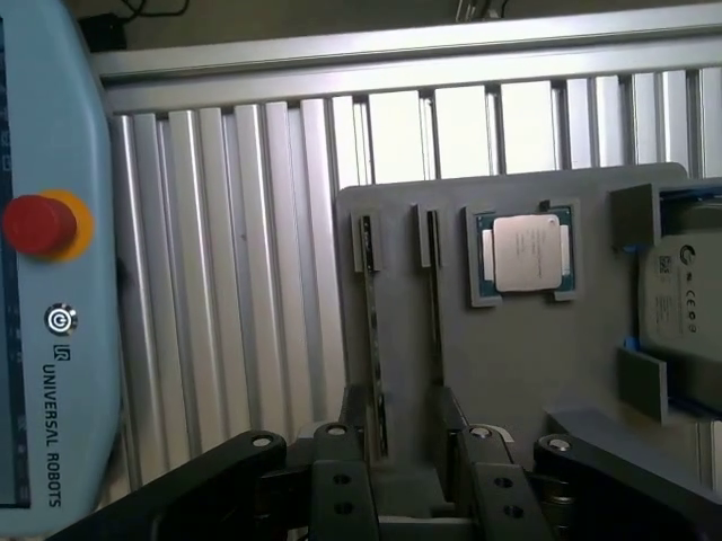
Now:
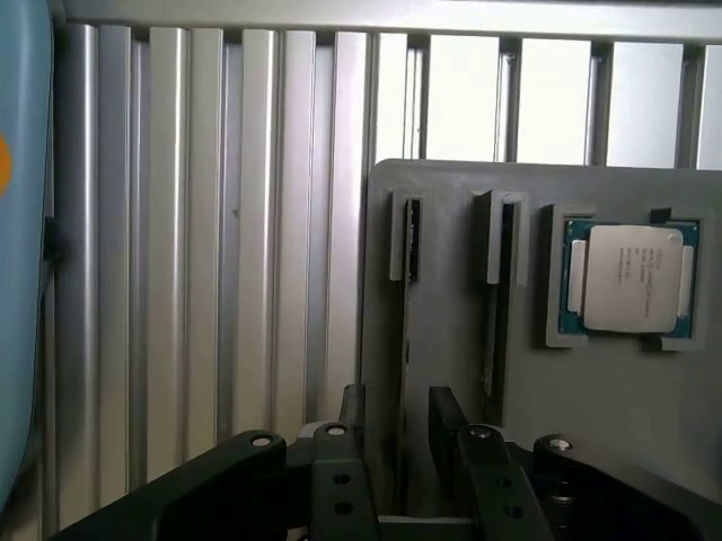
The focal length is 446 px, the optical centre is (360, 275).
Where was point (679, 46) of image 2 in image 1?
[547, 82]
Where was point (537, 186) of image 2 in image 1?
[455, 194]
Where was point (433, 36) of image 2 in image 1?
[370, 95]
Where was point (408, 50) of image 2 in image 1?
[354, 105]
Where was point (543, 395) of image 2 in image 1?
[478, 343]
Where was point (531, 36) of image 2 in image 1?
[441, 87]
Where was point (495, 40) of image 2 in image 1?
[415, 92]
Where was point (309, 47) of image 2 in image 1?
[283, 114]
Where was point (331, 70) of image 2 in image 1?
[300, 126]
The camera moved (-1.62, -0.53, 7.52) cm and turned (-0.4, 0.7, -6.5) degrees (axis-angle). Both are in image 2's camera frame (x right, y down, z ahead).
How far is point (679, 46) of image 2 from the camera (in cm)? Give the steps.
In image 1: (547, 82)
Lens distortion: small
Corrected for the turn = (547, 82) rotated by (0.4, -0.7, 6.5) degrees = (562, 101)
Disparity in x = 562 − 679 = -117 px
Pixels from centre = 562 − 360 = 202 px
Depth = (focal length × move right − pixels from centre × move ahead) / disparity = (446 × (-1.62) − 202 × 7.52) / (-117) = (-722.52 − 1519.04) / (-117) = -2241.56 / (-117) = 19.2 cm
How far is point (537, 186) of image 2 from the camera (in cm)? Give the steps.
In image 1: (455, 194)
Lens distortion: small
Corrected for the turn = (455, 194) rotated by (0.4, -0.7, 6.5) degrees = (458, 202)
Disparity in x = 458 − 537 = -79 px
Pixels from centre = 458 − 360 = 98 px
Depth = (focal length × move right − pixels from centre × move ahead) / disparity = (446 × (-1.62) − 98 × 7.52) / (-79) = (-722.52 − 736.96) / (-79) = -1459.48 / (-79) = 18.5 cm
